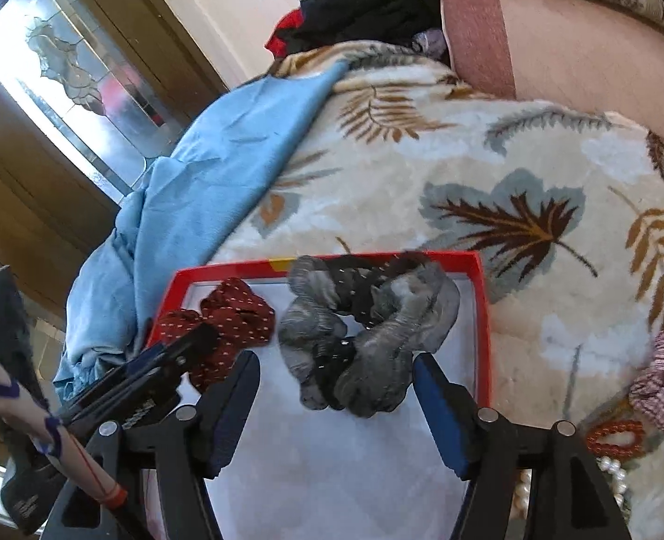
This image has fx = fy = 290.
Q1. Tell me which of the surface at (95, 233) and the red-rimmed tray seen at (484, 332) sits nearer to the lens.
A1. the red-rimmed tray seen at (484, 332)

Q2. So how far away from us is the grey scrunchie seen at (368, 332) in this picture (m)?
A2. 0.128 meters

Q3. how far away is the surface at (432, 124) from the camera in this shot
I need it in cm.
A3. 29.1 centimeters

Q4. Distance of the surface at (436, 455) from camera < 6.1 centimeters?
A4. no

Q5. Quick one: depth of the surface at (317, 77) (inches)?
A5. 15.6 inches

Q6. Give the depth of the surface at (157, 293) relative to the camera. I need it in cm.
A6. 27.7 centimeters

